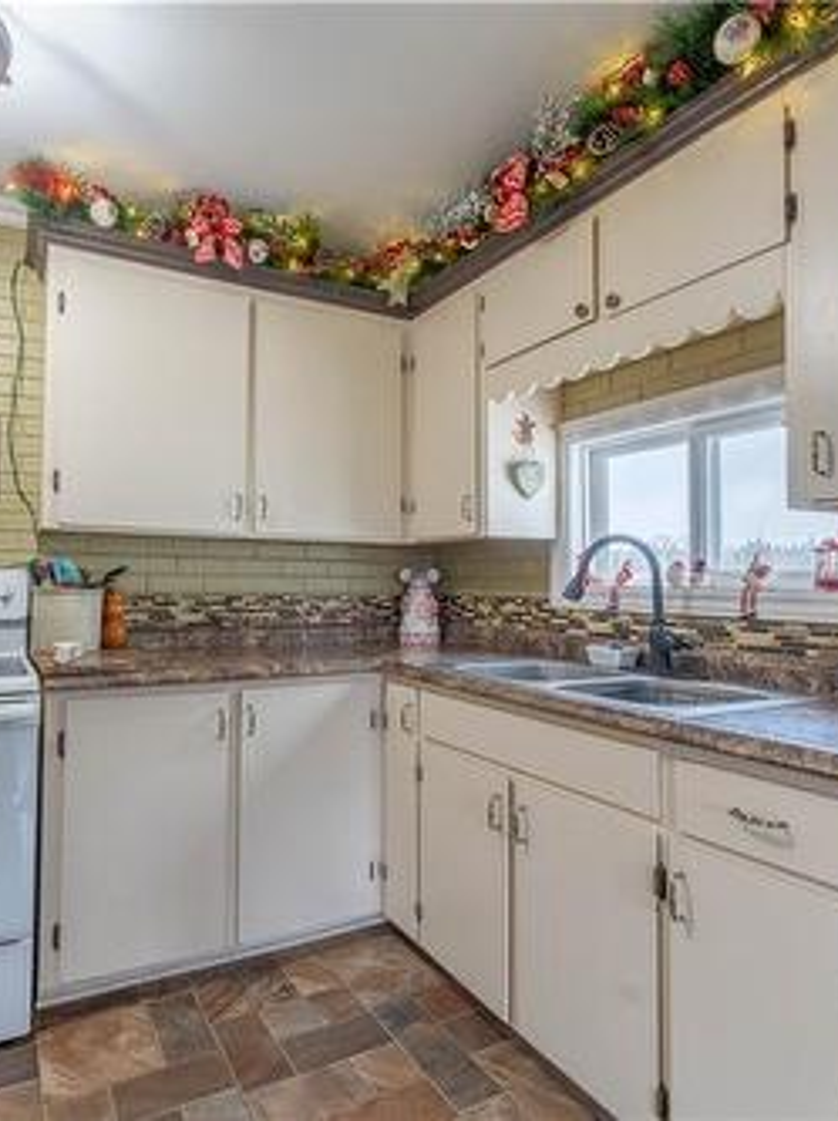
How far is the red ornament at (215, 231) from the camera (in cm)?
241.6
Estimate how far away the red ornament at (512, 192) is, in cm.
213.9
